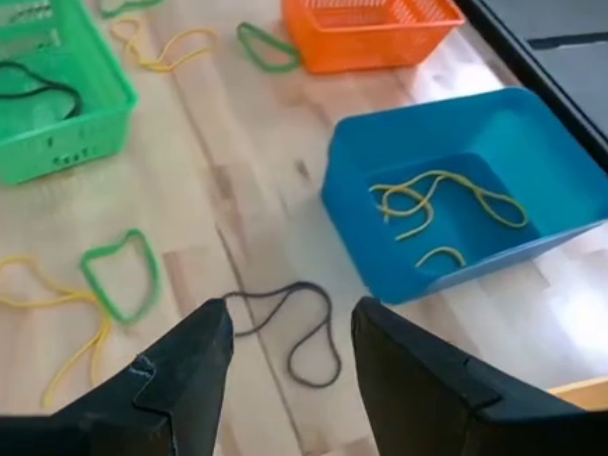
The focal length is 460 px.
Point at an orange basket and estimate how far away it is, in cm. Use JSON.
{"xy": [355, 31], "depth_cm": 38.4}
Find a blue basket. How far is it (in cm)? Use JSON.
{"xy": [491, 136], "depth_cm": 38.8}
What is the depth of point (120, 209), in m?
0.33
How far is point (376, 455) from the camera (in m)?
0.27
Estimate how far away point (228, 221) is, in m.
0.34
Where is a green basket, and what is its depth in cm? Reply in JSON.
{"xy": [35, 31], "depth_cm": 37.4}
